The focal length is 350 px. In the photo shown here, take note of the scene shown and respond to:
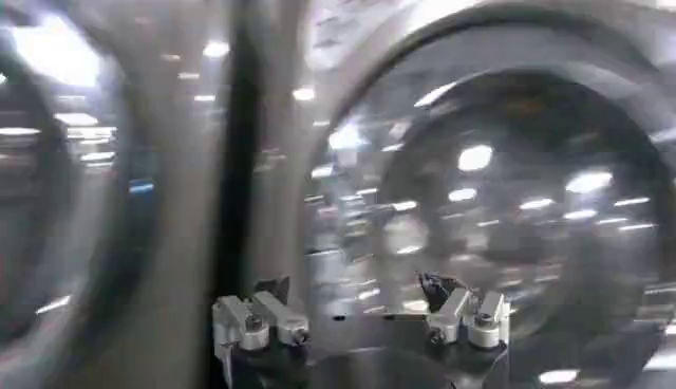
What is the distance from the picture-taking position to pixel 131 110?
40.8 cm

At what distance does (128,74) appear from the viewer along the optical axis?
0.405 m
